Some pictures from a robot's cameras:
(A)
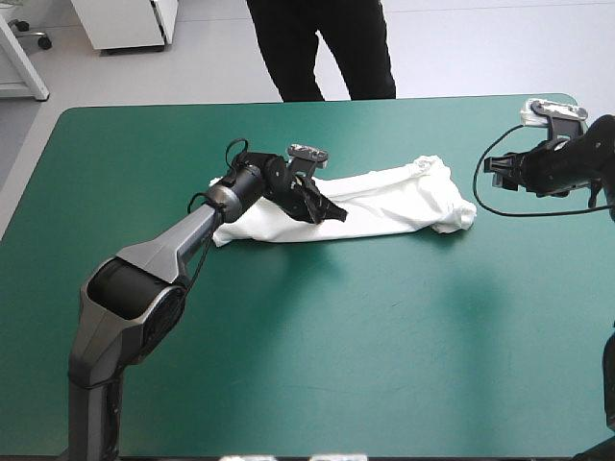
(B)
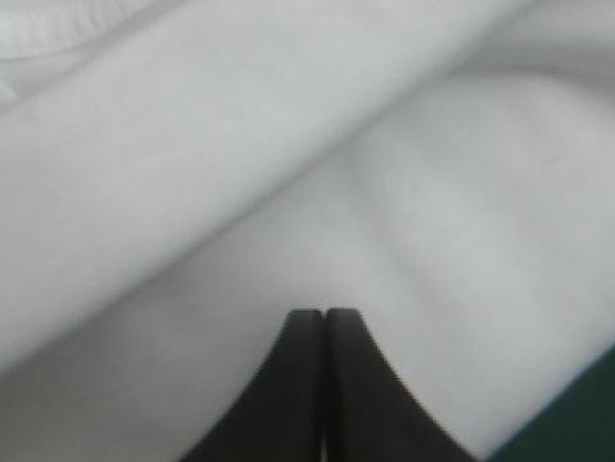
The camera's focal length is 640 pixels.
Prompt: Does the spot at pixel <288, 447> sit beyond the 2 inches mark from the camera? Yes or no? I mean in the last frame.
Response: Yes.

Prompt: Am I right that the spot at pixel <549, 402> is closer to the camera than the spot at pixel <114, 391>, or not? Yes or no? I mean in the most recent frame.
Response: No.

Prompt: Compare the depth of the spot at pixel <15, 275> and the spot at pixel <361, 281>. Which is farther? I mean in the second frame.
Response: spot at pixel <361, 281>

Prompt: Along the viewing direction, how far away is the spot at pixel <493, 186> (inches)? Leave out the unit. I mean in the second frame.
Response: 6.0

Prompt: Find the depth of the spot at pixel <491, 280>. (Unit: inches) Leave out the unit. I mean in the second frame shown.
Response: 6.0

